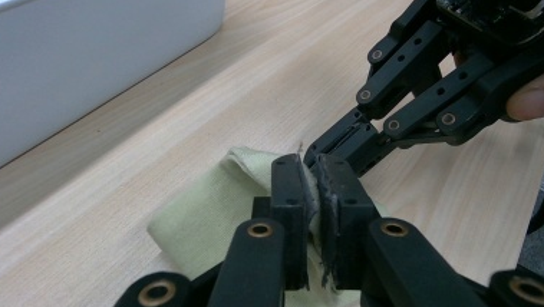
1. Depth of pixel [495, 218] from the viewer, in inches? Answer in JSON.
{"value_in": 7.2}
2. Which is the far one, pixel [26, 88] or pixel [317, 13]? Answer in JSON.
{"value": "pixel [317, 13]"}
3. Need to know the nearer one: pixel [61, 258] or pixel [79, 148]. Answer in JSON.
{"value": "pixel [61, 258]"}
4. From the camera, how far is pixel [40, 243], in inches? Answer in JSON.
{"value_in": 5.8}
